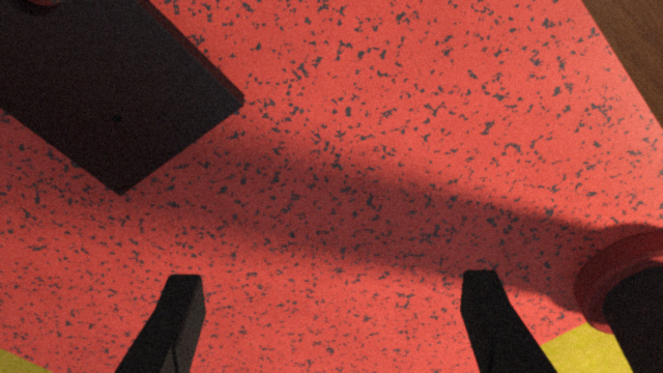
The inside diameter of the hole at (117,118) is 0.2 inches.
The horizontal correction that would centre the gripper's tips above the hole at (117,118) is 4.2 inches.
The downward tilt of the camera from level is 51 degrees.
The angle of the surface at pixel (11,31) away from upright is 90 degrees.
